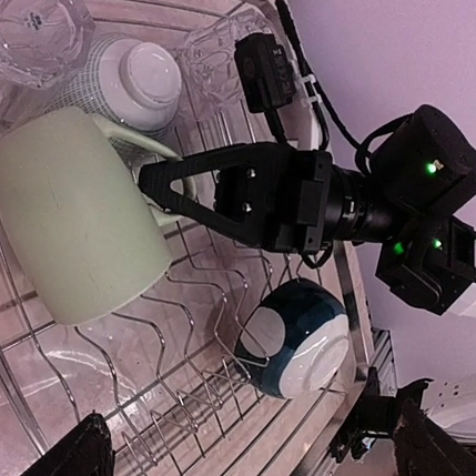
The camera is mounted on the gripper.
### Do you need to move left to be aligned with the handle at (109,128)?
Yes.

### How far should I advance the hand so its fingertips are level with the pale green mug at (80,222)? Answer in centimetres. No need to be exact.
Approx. 10 centimetres.

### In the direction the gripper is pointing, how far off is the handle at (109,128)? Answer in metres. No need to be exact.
Estimated 0.16 metres.

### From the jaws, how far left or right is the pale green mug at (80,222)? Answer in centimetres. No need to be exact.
8 centimetres to the left to line up with the pale green mug at (80,222).

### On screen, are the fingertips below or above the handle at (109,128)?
The fingertips appear below the handle at (109,128) in the camera image.

